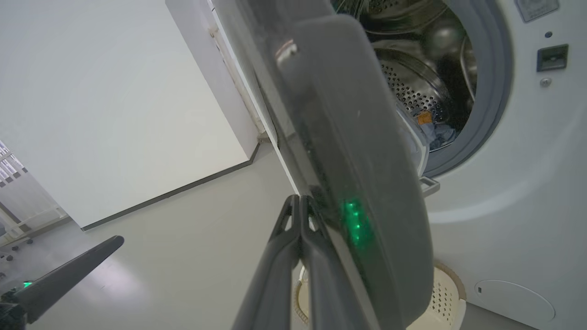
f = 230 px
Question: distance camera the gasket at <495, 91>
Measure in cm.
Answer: The camera is 23.0 cm from the gasket at <495, 91>.

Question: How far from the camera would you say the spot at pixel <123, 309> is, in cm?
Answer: The spot at pixel <123, 309> sits about 76.6 cm away.

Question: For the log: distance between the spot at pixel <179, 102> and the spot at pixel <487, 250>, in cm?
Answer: Roughly 152.0 cm in a straight line.

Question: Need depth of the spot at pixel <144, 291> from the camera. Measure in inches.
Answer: 32.0 in from the camera.

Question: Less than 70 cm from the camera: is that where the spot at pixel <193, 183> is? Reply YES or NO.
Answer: NO

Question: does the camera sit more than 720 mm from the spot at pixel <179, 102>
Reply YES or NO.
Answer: YES

